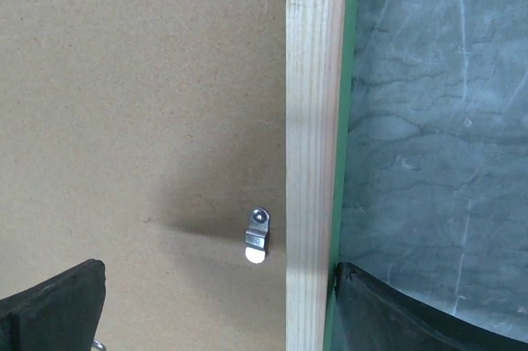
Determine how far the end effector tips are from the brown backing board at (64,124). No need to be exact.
The gap is 9 cm.
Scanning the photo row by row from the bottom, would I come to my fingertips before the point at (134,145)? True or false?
True.
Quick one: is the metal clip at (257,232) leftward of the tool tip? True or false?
false
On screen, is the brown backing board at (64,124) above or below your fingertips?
The brown backing board at (64,124) appears above the fingertips in the image.
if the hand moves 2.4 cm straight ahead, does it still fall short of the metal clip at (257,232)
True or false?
false
